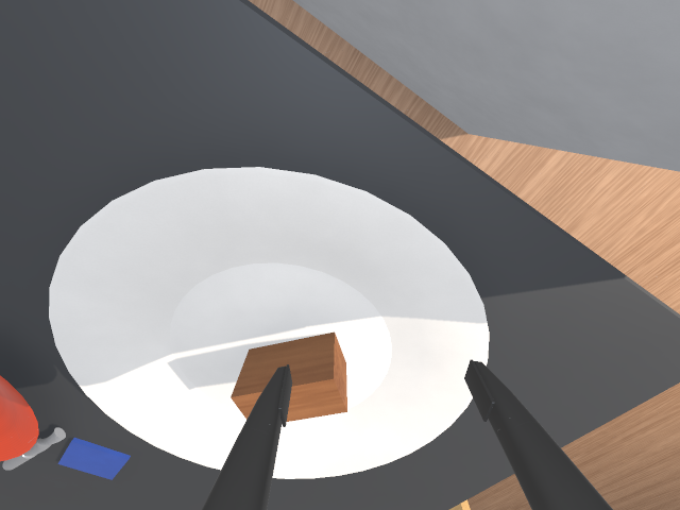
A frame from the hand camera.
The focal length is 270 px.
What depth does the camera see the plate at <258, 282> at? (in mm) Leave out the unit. 160
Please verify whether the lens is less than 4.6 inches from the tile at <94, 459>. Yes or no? no
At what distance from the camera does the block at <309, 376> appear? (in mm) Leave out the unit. 152
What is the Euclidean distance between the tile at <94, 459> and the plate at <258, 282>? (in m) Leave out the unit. 0.274
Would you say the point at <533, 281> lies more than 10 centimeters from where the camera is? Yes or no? yes
